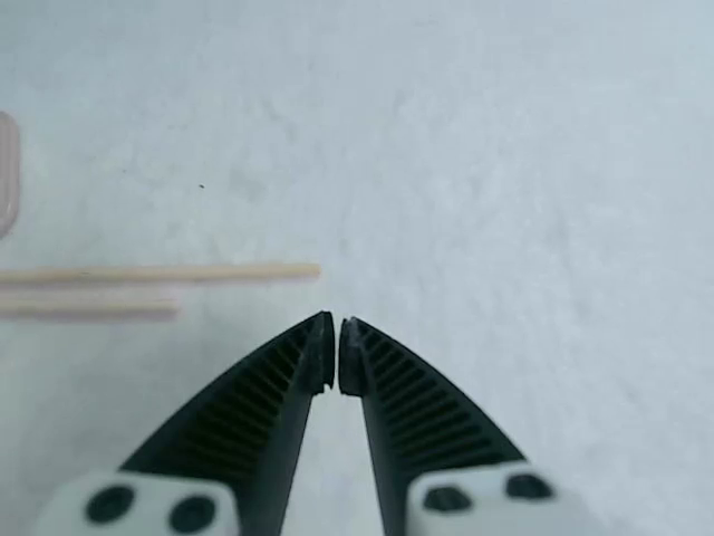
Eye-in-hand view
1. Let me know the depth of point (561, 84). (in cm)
24.7 centimeters
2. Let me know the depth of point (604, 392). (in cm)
19.0 centimeters
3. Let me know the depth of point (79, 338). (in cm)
19.7 centimeters
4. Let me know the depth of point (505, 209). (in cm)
22.0 centimeters
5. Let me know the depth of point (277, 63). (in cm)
25.2 centimeters
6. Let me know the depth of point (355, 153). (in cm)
23.1 centimeters
